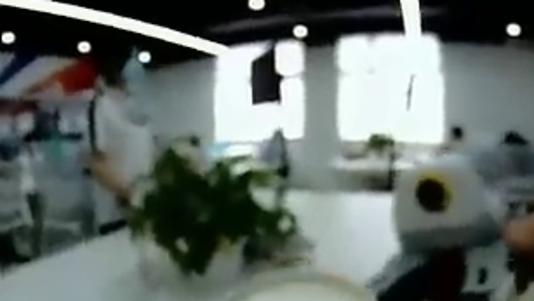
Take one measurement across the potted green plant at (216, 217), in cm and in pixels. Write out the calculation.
Real span ≈ 40.2 cm
Edge pixels: (134, 205), (296, 229)
Span in the image = √((296 − 134)² + (229 − 205)²) = 164 px
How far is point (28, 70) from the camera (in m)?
4.018
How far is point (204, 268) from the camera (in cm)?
82.1
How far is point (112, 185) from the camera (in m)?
1.359
